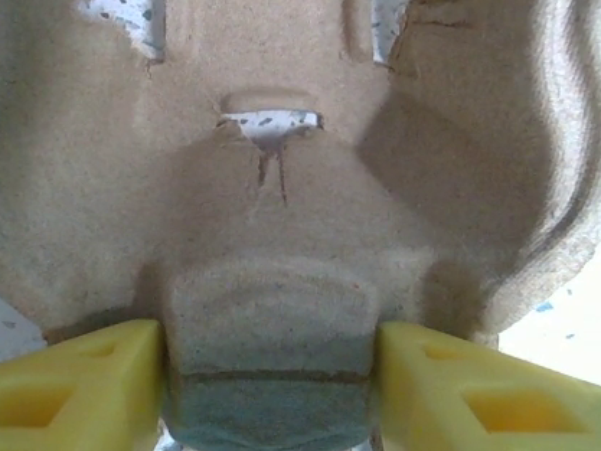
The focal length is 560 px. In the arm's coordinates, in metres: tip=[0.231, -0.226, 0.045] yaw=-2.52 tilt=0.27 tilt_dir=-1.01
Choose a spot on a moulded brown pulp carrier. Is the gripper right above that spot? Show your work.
Moulded brown pulp carrier: pixel (261, 15)
Where the gripper would land: (268, 349)
Offset right in the image ≈ -0.001 m
Offset up in the image ≈ 0.055 m
Image right, in the arm's axes = (cos(yaw), sin(yaw)) = (cos(-2.52), sin(-2.52)) = (-0.813, -0.582)
Image up, in the arm's axes = (-sin(yaw), cos(yaw)) = (0.582, -0.813)
Move = offset right × image right + offset up × image up = -0.001 × (-0.813, -0.582) + 0.055 × (0.582, -0.813) = (0.033, -0.044) m
Target = tip + move = (0.231, -0.226) + (0.033, -0.044) = (0.264, -0.270) m
Length of the move = √(0.033² + (-0.044)²) = 0.055 m
Lined up (within 0.02 m)? 0.055 ≥ 0.02, so no
